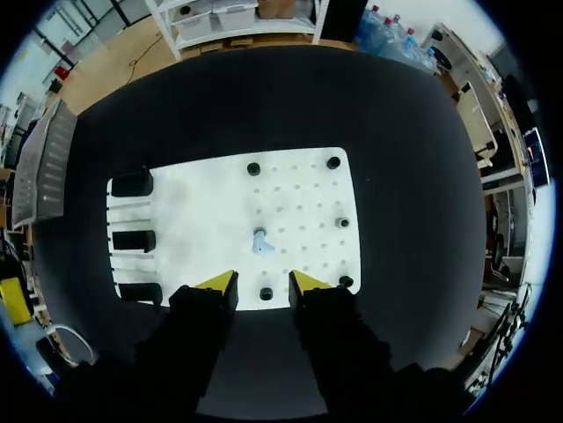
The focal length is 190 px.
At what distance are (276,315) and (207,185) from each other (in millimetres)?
151

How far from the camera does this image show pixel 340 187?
7.06 inches

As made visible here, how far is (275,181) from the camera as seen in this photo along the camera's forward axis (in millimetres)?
179

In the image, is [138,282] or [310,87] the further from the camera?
[310,87]

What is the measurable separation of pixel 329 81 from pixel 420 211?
0.688 ft

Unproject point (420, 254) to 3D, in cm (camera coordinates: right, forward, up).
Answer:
(19.4, 17.7, -6.3)

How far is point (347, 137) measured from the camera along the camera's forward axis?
0.625 ft

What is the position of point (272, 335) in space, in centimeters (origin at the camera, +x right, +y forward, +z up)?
(0.2, 16.7, -14.1)

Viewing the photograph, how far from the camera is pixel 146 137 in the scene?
0.619ft

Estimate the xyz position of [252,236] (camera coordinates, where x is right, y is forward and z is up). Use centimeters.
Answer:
(-1.6, 17.3, -2.9)

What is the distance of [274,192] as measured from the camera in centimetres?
17.8

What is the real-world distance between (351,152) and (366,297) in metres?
0.165

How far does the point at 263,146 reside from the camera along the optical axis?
188mm

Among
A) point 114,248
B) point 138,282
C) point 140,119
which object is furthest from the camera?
point 140,119

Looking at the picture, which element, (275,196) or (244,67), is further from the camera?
(244,67)

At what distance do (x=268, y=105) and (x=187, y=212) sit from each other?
5.84 inches

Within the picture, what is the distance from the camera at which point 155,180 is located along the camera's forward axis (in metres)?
0.177

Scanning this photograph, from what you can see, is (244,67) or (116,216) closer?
(116,216)

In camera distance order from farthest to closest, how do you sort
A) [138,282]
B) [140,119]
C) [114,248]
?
[140,119]
[138,282]
[114,248]

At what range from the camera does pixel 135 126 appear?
191mm

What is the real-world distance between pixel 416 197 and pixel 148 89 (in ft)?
1.348

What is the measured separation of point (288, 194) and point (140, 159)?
18.4 cm

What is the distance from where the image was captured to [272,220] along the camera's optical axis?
0.573 ft
